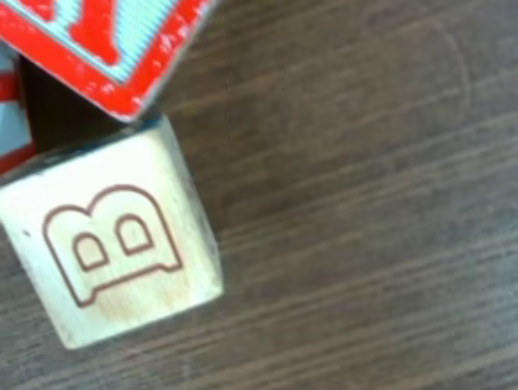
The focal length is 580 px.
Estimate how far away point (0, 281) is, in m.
0.126
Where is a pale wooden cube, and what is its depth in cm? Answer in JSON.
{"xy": [104, 215], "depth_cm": 9.2}
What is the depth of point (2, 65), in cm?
10.0
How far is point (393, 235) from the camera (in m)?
0.127
